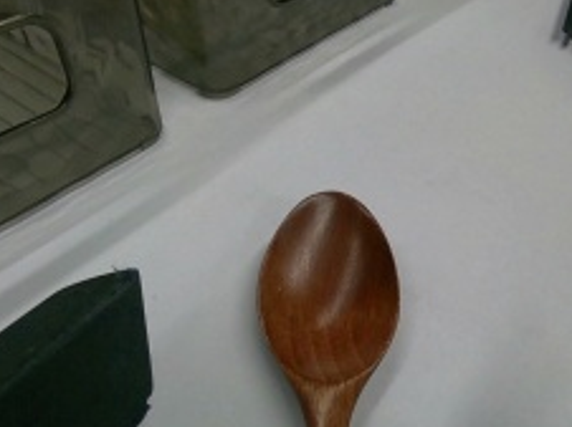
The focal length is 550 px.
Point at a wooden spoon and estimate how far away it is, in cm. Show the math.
Location: (327, 274)
Edge pixels: (264, 327), (396, 327)
Size in the image = 396 − 264 = 132 px
Real size ≈ 3.8 cm
Depth = focal length × real size / size in the image = 550 × 3.8 / 132 = 15.8 cm
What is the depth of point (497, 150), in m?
0.24
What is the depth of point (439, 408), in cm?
15.6
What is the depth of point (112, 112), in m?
0.19
